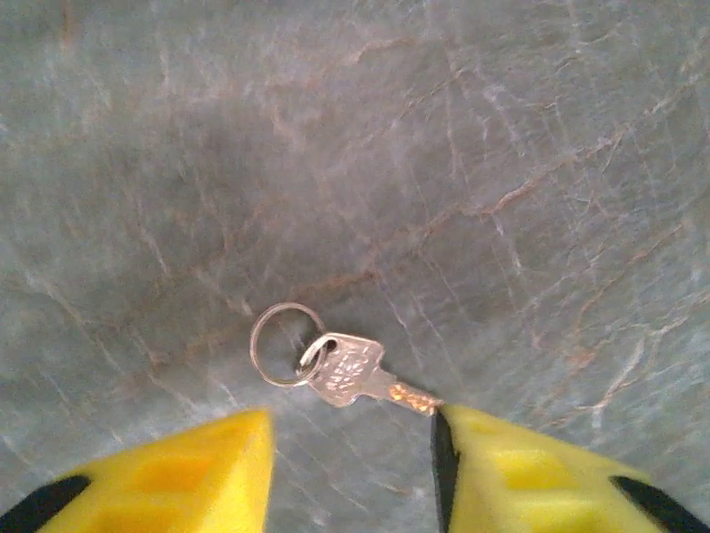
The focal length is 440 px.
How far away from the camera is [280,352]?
0.123 metres

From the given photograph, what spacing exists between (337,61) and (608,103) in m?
0.096

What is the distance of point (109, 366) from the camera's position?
109 mm

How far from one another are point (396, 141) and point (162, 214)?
0.065m

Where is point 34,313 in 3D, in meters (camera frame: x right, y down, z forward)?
(-0.073, 0.011, 0.101)

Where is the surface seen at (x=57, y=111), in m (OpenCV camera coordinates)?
(-0.064, -0.034, 0.095)

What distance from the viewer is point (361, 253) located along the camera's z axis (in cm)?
12.6

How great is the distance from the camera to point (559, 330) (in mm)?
158

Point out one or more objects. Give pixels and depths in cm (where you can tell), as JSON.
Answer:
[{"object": "silvery key", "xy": [357, 372], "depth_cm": 13.3}, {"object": "silver ring", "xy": [283, 344]}]

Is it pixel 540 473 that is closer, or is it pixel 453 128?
pixel 540 473

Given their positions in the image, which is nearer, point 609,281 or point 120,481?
point 120,481

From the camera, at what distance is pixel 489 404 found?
0.153 metres

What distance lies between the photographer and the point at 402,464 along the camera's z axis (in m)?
0.145

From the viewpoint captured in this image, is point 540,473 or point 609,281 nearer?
point 540,473

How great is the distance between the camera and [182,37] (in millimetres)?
100

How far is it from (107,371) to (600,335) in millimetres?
167

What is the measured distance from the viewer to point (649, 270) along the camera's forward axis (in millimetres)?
168

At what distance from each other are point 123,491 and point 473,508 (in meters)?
0.051
